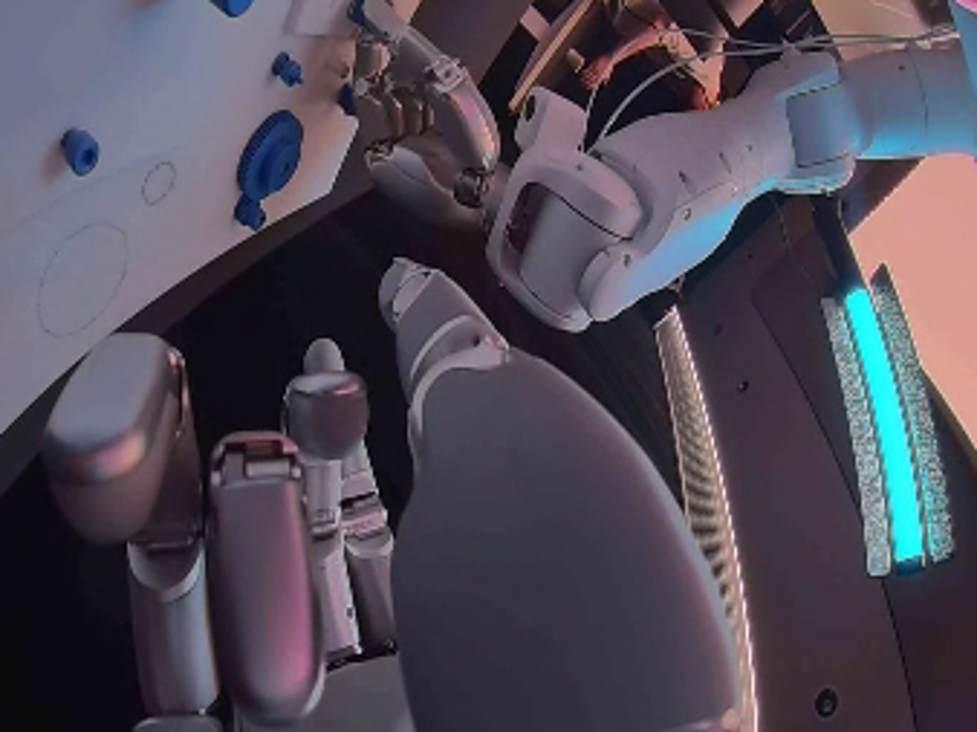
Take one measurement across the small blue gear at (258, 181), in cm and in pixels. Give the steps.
Physical span ≈ 8.0 cm
Edges: (239, 221), (293, 112)
Span in pixels = √((293 - 239)² + (221 - 112)²) = 122 px
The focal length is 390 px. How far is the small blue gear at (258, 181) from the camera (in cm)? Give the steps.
Depth = focal length × physical span / span in pixels = 390 × 8.0 / 122 = 25.6 cm
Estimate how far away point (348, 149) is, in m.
0.391
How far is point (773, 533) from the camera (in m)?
1.203
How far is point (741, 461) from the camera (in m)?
1.513
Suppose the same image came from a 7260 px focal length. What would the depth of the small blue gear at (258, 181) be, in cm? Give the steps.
Depth = focal length × physical span / span in pixels = 7260 × 8.0 / 122 = 476.1 cm
